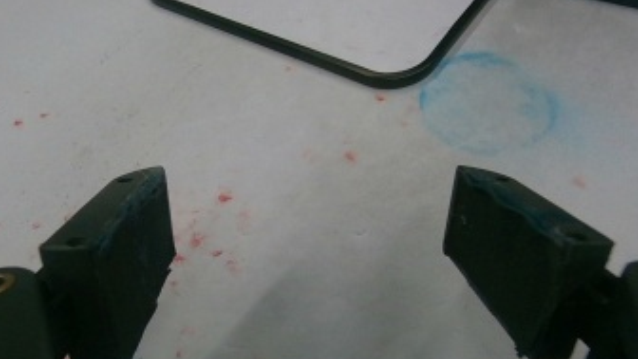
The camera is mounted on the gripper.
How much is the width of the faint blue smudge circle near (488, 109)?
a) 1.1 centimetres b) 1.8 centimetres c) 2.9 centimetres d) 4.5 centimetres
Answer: d
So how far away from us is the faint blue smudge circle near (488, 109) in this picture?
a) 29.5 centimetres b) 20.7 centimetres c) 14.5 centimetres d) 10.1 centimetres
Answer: c
